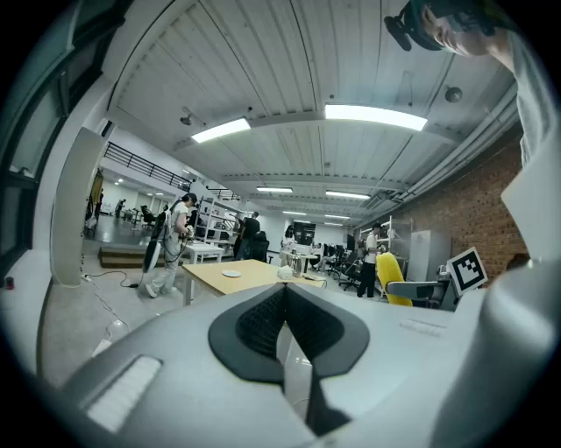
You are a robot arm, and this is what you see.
- Could you estimate how far the surface at (232, 112) is from the camera? Use centimetres. Number only.
= 163
- Looking at this photo, what's the depth of the surface at (284, 178)? Use centimetres. Number only.
= 355
- Depth check: is the surface at (392, 223) in front of the surface at (237, 106) from the camera's point of view? (Y/N)
= N
